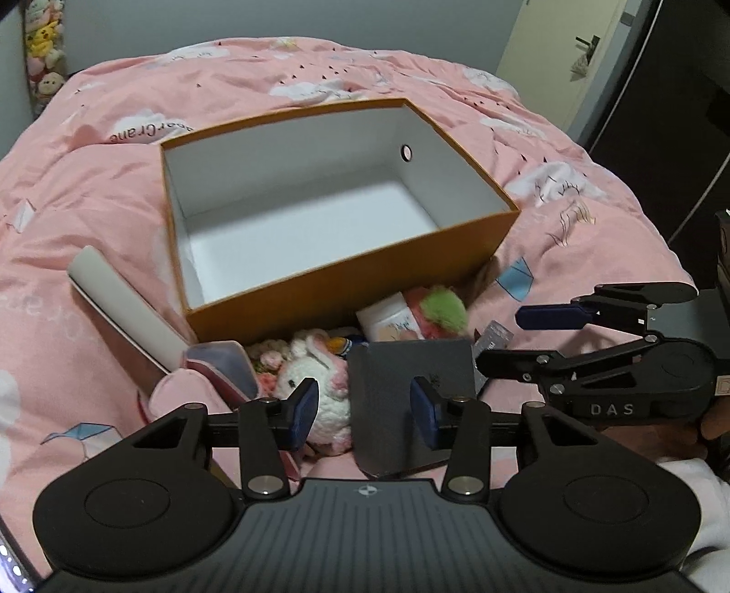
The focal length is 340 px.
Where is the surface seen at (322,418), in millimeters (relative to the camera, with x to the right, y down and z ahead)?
(-26, 66, 192)

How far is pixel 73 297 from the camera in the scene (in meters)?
0.178

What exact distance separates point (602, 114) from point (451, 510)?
94.76 inches

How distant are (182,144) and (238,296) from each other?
20.3 cm

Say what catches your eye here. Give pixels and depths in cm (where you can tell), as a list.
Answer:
- pink quilt (91, 192): 25.9 cm
- white roll (123, 306): 19.9 cm
- dark grey card (406, 388)
- open orange box (347, 274): 23.5 cm

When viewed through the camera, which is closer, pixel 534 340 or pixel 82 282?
pixel 82 282

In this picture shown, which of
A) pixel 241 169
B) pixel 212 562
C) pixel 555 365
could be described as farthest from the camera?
pixel 241 169

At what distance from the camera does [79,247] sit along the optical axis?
0.668ft

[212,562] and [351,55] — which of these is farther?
[351,55]

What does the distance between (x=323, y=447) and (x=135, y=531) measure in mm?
173

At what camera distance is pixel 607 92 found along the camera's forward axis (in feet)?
4.558

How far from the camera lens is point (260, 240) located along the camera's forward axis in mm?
360

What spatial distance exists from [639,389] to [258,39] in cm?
131.2

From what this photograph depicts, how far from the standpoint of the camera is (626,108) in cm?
132.2

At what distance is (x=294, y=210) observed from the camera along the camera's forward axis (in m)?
0.387

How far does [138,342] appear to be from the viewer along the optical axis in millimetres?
206

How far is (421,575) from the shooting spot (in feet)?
0.128

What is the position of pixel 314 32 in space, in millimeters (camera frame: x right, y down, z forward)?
(-308, -1589, 1501)
